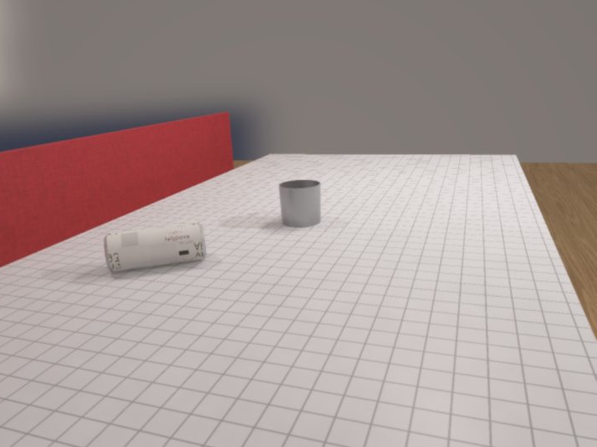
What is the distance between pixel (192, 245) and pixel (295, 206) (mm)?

212 millimetres

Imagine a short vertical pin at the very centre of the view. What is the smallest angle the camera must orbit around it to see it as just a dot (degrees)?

73 degrees

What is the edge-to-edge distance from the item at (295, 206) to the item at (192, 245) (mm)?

167 millimetres

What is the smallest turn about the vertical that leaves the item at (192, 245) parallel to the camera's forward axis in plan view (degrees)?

75 degrees

